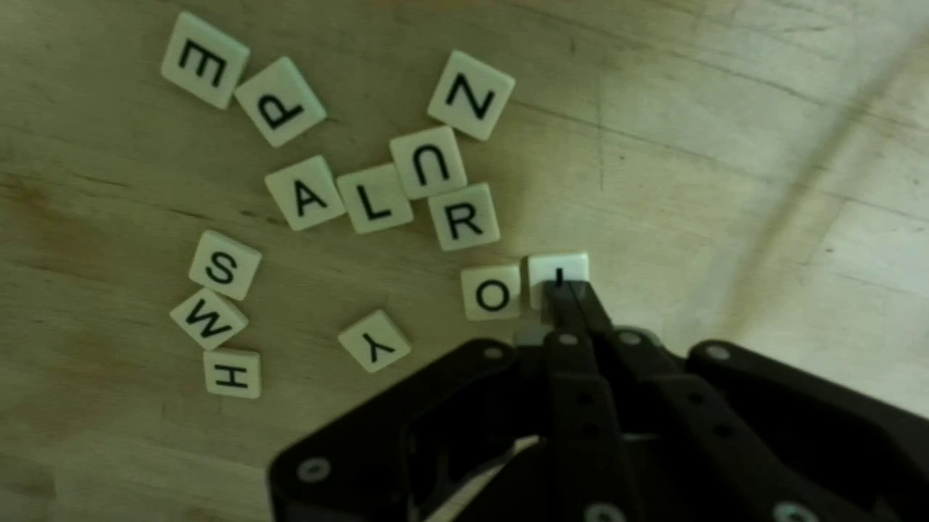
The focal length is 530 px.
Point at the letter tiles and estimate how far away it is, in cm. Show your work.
Position in the image: (376, 199)
Edge pixels: (367, 170), (383, 229)
Span in pixels = √((383 - 367)² + (229 - 170)²) = 61 px
Physical span ≈ 1.9 cm
Depth = focal length × physical span / span in pixels = 530 × 1.9 / 61 = 16.5 cm
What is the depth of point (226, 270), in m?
0.171
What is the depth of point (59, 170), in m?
0.162
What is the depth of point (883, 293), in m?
0.172
